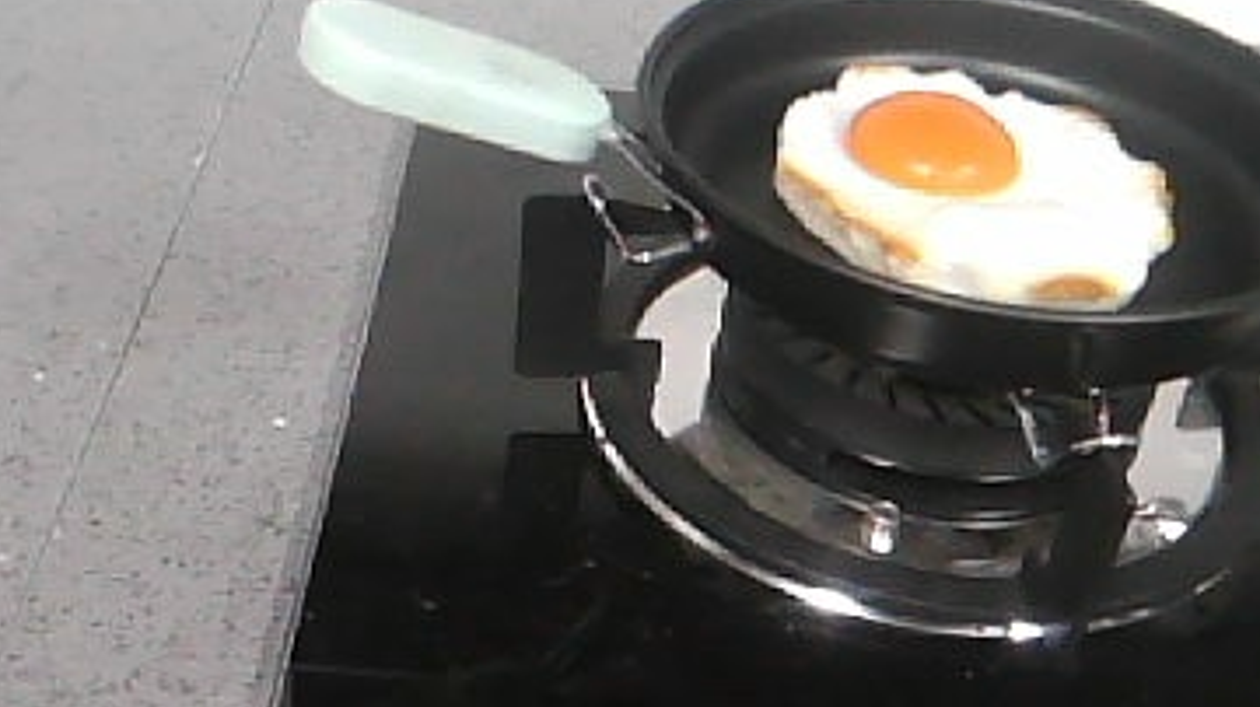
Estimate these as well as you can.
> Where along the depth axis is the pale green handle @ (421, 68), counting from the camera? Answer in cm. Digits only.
33.1
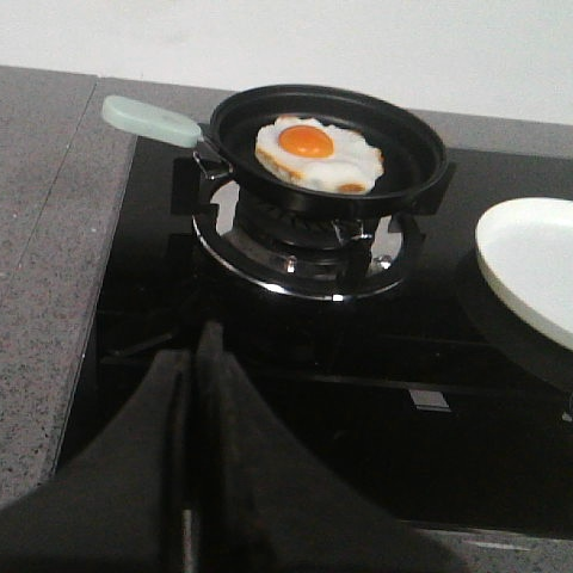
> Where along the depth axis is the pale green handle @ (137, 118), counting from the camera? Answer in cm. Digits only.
35.0
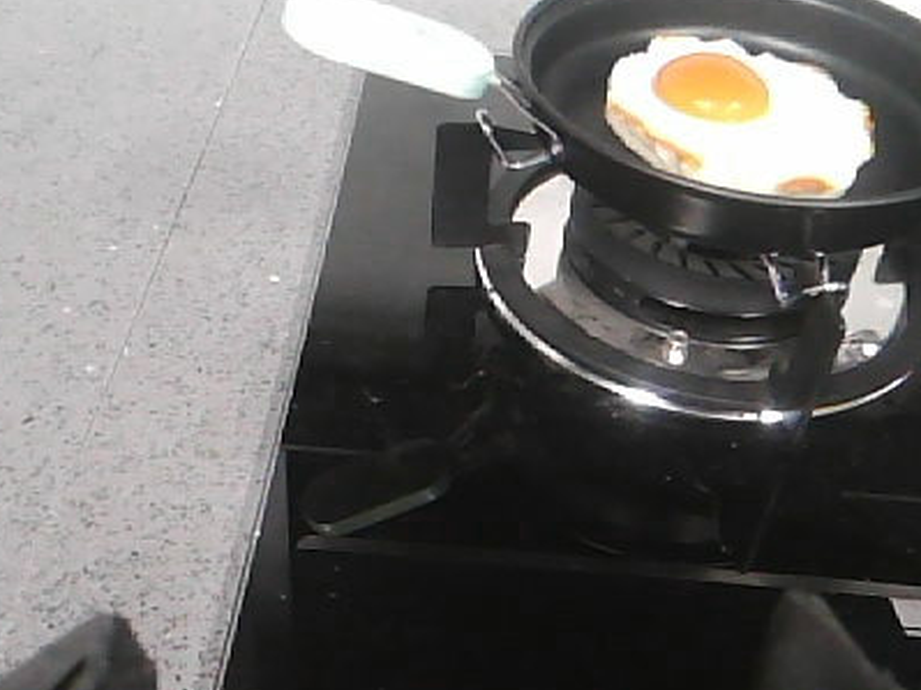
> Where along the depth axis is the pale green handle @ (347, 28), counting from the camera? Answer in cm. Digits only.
32.2
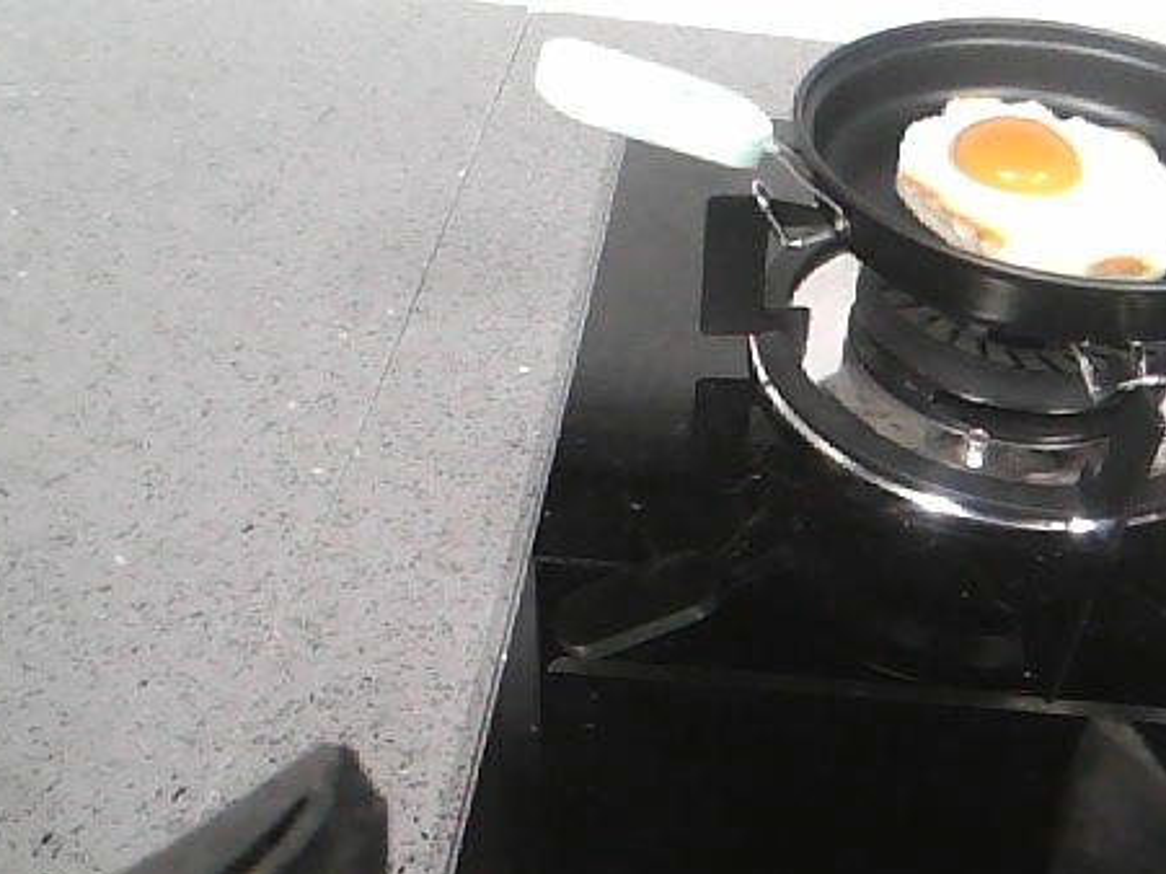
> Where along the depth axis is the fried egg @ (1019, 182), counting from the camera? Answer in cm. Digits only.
38.4
